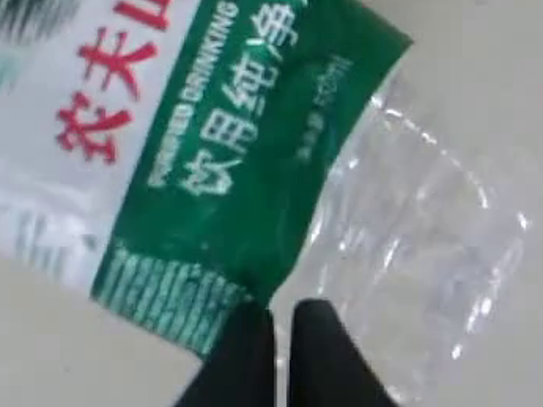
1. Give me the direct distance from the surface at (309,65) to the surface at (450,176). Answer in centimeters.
around 5.4 centimetres
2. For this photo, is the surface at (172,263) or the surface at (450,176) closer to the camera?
the surface at (172,263)
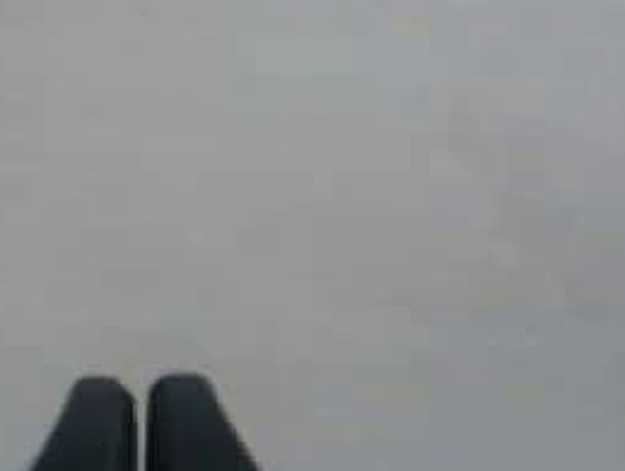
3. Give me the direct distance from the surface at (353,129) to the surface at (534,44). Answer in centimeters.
around 11.5 centimetres
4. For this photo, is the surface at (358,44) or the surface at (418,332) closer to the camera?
the surface at (418,332)
